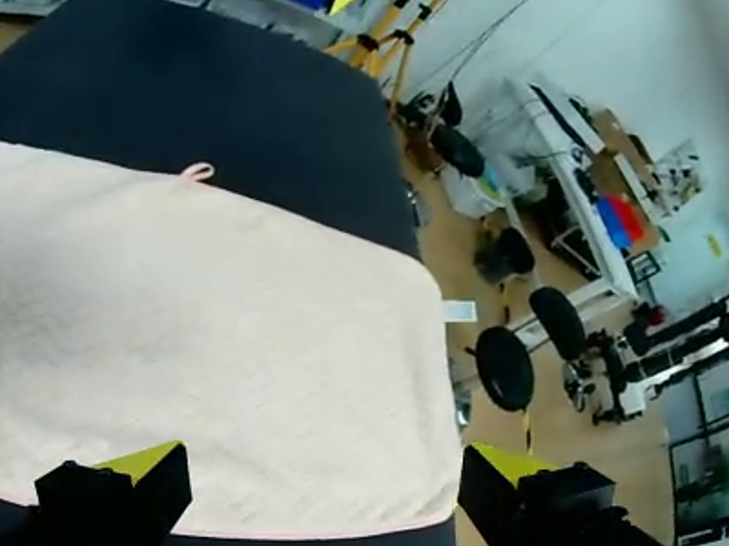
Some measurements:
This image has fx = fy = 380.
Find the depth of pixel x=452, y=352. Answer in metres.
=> 1.616 m
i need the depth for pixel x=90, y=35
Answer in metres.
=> 0.411 m
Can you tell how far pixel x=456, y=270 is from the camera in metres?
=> 1.943 m
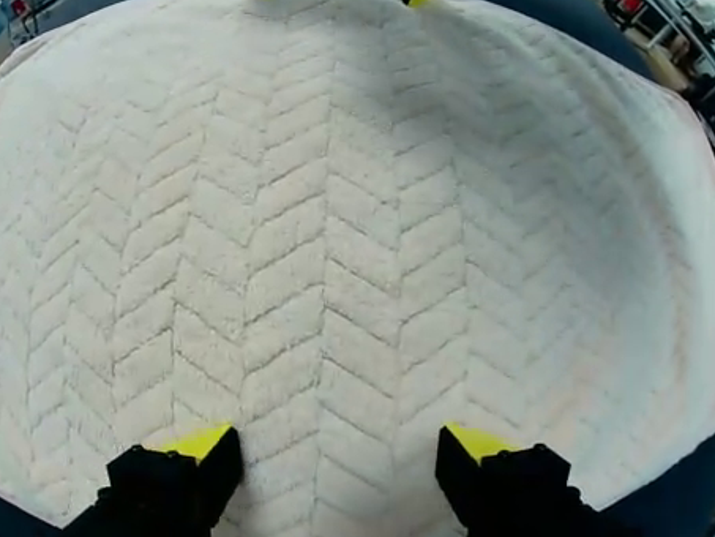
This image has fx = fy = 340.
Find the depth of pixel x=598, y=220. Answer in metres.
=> 0.134 m
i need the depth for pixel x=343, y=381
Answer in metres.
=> 0.105 m
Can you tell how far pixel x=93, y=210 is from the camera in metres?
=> 0.107 m
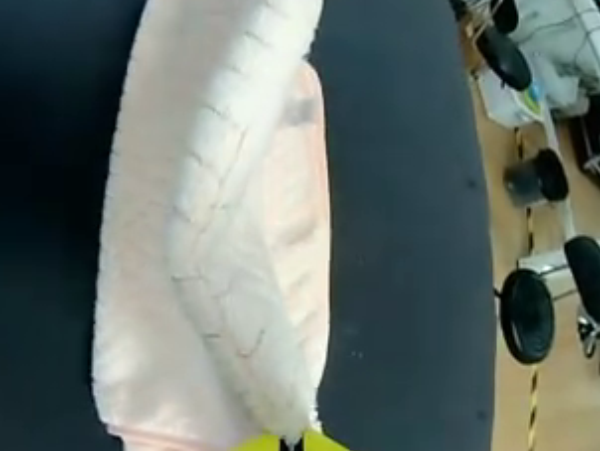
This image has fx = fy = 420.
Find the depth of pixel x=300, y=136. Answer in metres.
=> 0.355 m
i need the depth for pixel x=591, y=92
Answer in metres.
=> 2.386 m
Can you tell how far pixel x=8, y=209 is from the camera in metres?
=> 0.243 m
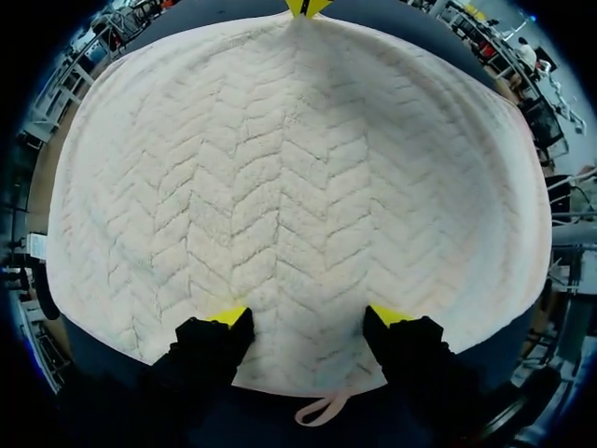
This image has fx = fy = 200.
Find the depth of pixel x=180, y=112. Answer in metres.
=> 0.105 m
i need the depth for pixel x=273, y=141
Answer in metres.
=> 0.110 m
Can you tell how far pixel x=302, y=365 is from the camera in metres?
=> 0.103 m
